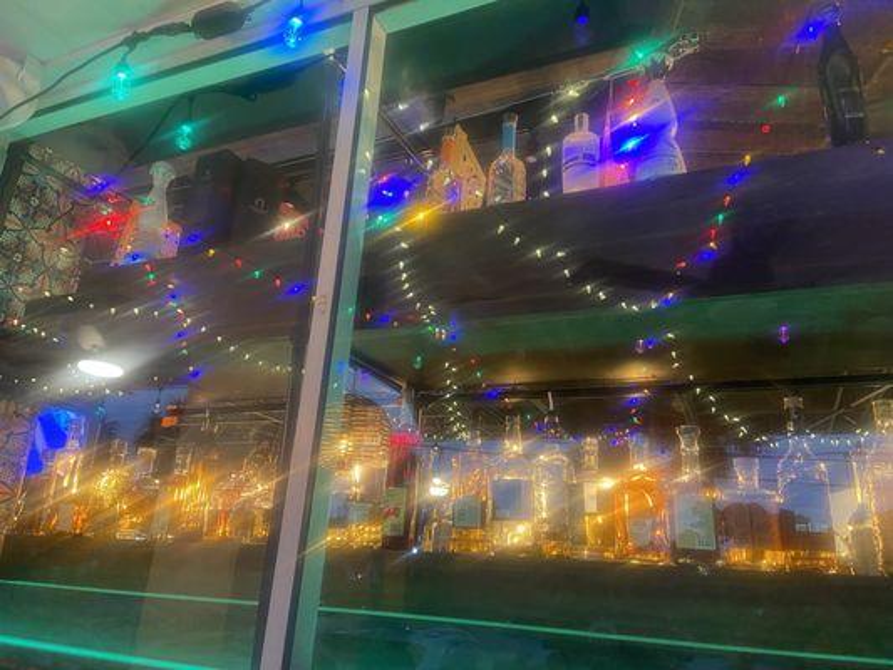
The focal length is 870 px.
The distance separating the liquor bottle label at x=694, y=523 and the tall bottle at x=882, y=479 is roughly 0.3 m.
The estimate for the length of the liquor bottle at x=805, y=499 is 0.3 m.
As far as I can tell, the liquor bottle label at x=694, y=523 is 1.5 m from the camera.
The maximum extent of the tall bottle at x=882, y=479 is roughly 0.3 m.
